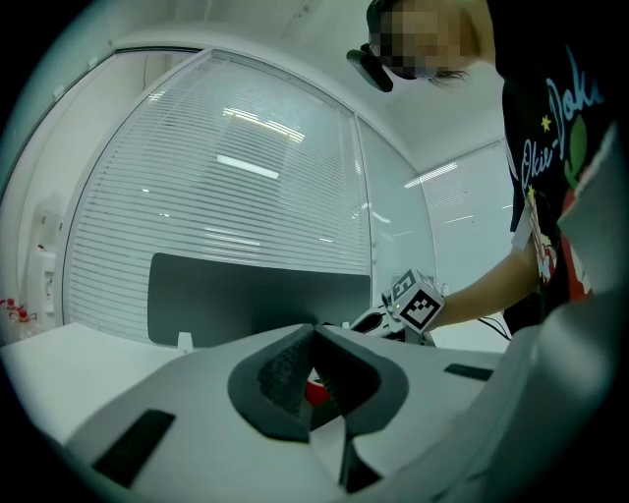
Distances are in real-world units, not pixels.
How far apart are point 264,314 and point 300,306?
0.12 metres

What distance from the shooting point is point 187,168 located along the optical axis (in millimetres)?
367

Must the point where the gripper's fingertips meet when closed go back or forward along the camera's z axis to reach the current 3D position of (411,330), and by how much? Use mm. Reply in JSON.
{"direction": "forward", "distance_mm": 87}

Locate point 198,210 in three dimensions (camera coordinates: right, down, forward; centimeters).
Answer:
(-35.2, -11.7, 38.0)

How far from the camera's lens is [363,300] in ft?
2.04

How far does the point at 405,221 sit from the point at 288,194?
981mm

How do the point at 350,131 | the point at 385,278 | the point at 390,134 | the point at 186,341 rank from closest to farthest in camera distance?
the point at 186,341 < the point at 385,278 < the point at 350,131 < the point at 390,134

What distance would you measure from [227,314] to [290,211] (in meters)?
0.41

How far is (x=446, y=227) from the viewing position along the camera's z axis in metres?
1.33

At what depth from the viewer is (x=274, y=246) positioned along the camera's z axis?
0.50 metres

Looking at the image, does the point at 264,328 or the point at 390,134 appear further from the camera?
the point at 390,134

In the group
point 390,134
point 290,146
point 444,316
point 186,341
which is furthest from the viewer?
point 390,134

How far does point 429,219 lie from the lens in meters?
1.50

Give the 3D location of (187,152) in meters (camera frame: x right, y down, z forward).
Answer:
(-0.437, -0.334, 0.367)

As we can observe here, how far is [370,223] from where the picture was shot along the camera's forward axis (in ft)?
2.61

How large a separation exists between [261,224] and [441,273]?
1835 millimetres

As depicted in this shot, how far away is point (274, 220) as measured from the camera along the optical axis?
0.52m

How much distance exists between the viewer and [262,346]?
2.84 inches

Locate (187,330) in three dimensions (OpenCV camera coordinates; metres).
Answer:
(-0.322, 0.210, 0.283)

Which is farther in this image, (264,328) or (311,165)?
(311,165)

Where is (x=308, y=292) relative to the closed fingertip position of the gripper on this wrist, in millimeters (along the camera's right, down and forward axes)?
(-25, 93, 376)

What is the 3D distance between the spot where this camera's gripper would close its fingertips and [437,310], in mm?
206

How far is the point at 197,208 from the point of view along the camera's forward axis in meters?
0.38

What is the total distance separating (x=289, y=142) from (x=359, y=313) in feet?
2.77

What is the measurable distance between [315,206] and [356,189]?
0.33 metres

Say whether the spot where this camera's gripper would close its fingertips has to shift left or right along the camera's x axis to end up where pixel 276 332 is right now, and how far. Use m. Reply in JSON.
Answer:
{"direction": "left", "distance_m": 0.033}

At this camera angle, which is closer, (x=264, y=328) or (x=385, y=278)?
(x=264, y=328)
